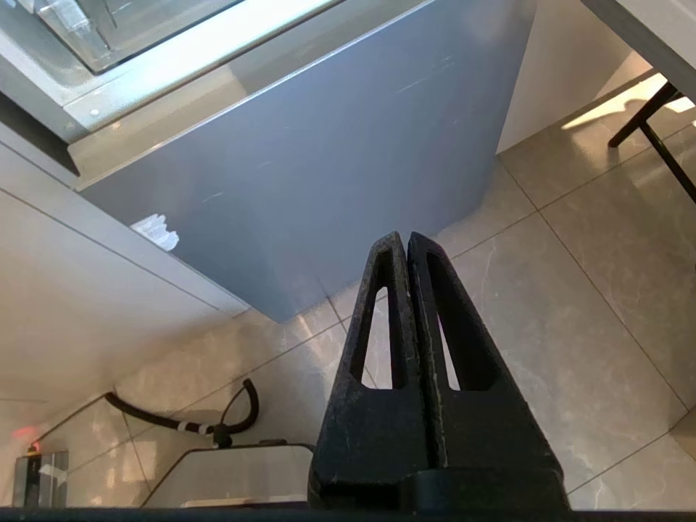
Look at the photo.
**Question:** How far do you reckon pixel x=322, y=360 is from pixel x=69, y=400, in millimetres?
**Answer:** 631 millimetres

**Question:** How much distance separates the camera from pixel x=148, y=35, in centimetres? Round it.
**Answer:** 43 centimetres

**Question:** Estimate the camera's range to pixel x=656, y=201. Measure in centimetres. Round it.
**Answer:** 116 centimetres

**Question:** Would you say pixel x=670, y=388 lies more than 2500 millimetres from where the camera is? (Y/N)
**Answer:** N

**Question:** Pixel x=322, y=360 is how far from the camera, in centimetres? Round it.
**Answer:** 118 centimetres

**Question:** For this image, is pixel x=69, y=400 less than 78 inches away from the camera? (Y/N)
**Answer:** Y

